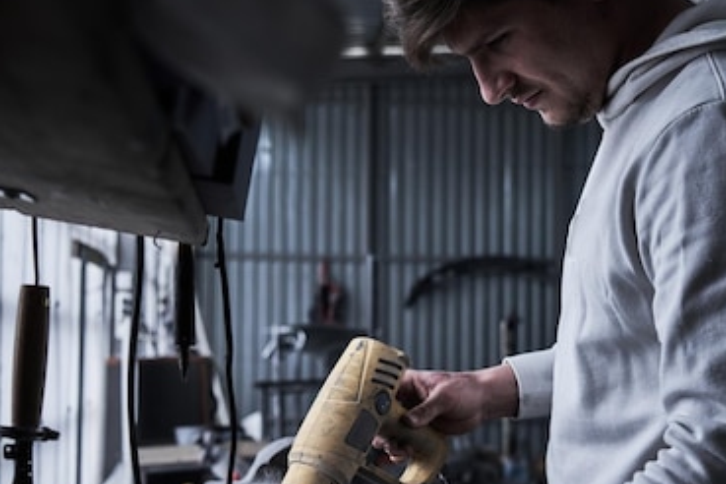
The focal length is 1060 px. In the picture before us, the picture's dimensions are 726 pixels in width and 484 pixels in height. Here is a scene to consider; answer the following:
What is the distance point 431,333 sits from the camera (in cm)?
997

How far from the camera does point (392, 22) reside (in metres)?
1.21

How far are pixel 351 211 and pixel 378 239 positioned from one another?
0.37 metres

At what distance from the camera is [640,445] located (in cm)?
105

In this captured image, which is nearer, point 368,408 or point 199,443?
point 368,408

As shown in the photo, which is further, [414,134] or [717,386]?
[414,134]

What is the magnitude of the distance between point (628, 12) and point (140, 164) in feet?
2.44

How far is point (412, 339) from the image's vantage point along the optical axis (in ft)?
32.6

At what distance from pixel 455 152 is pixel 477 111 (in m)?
0.45

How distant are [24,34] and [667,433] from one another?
2.22ft

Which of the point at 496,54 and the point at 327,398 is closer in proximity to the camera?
the point at 496,54

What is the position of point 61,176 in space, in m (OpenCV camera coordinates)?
(-0.18, -0.04, 0.66)

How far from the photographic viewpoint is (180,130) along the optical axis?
0.57 meters

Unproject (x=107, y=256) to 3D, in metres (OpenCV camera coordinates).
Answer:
(-1.27, 0.08, 5.38)

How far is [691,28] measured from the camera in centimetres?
111

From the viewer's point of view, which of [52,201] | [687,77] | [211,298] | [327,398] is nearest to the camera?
[52,201]

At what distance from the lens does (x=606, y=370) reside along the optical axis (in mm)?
1096

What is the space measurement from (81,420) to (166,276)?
9.28 ft

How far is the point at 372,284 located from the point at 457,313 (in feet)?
2.77

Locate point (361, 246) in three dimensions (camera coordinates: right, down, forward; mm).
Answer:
(-16, 48, 10015)

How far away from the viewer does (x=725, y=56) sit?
41.2 inches

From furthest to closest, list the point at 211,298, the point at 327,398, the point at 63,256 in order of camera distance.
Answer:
the point at 211,298 → the point at 63,256 → the point at 327,398

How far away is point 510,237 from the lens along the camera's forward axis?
1014 centimetres
